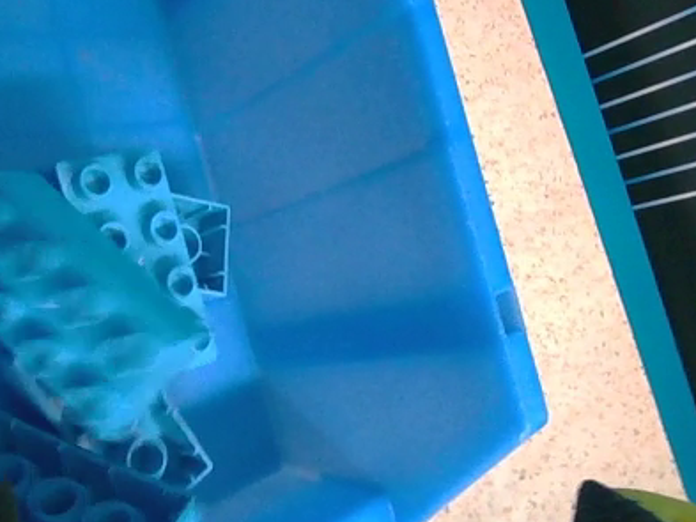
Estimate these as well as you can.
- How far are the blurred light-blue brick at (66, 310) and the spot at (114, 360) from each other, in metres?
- Straight line: 0.017 m.
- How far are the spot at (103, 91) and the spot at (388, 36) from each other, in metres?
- Straight line: 0.106 m.
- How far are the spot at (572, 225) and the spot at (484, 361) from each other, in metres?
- Straight line: 0.267 m.
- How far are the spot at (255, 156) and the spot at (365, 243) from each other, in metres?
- Straight line: 0.055 m.
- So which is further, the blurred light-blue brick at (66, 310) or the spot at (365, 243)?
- The more distant is the spot at (365, 243).
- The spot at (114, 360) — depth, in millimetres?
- Approximately 159 mm.
